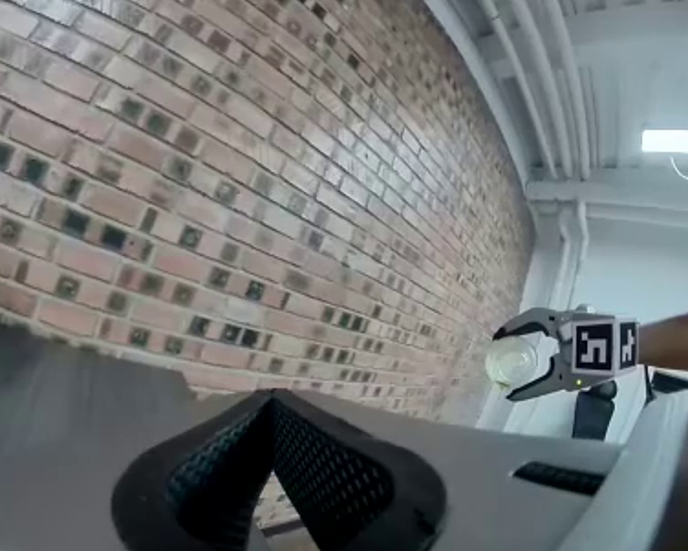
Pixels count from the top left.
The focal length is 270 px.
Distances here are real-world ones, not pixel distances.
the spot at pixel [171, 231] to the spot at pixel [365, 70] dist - 74.7cm
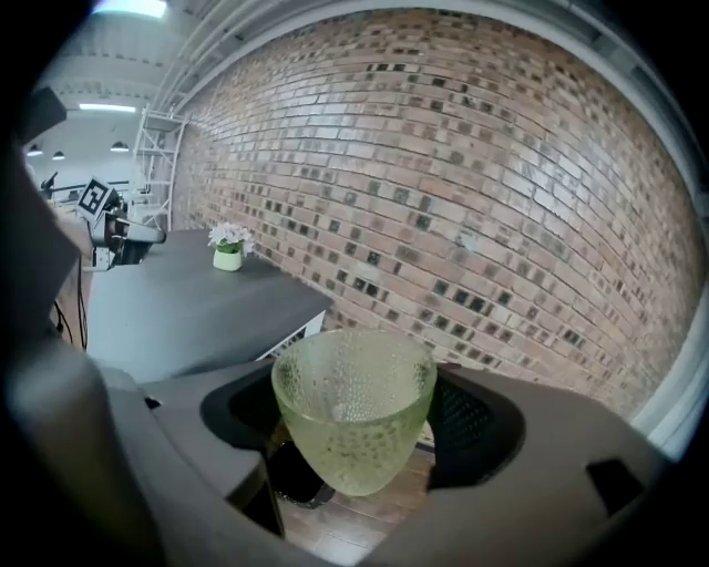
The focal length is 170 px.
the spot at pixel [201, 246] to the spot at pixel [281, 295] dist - 64.8cm
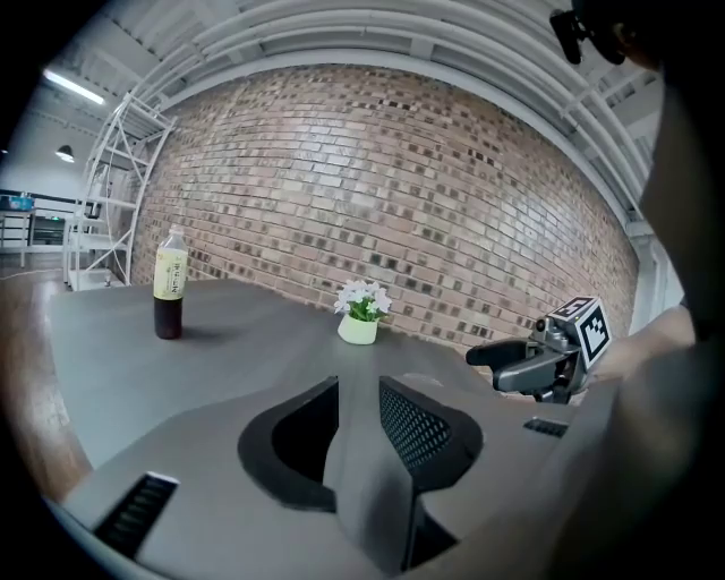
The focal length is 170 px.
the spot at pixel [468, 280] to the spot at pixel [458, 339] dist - 29.6cm
